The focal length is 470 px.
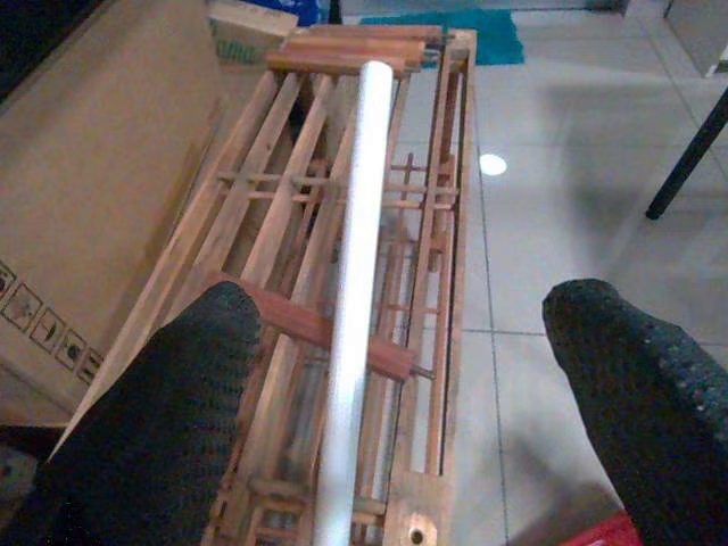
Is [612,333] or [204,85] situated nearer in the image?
[612,333]

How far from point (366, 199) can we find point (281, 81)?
36.2cm

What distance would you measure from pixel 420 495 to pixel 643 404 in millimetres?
221

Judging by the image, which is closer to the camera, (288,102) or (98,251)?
(98,251)

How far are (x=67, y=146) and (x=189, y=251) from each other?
0.387 ft

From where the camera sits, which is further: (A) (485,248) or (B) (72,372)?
(A) (485,248)

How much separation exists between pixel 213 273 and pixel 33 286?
116 millimetres

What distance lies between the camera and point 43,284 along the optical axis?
31.1 cm

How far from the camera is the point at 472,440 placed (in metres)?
0.74

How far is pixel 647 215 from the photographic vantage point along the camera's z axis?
98.2 centimetres

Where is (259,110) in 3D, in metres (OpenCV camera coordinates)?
(-0.120, -0.180, 0.525)

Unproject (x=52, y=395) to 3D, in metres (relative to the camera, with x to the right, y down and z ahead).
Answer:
(-0.217, 0.087, 0.322)

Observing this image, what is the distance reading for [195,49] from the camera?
1.721 feet

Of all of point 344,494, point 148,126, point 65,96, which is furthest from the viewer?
point 148,126

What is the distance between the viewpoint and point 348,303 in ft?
0.87

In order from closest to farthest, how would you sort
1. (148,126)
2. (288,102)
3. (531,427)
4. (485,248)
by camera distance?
1. (148,126)
2. (288,102)
3. (531,427)
4. (485,248)

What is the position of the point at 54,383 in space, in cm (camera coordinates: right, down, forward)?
(-21.7, 7.9, 32.3)

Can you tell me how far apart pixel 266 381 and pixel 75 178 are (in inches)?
8.04

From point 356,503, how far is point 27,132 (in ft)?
1.00

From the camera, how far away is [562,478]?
701mm

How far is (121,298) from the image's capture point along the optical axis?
398 millimetres

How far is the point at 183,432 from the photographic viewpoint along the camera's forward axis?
0.218ft

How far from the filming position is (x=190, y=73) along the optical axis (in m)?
0.52
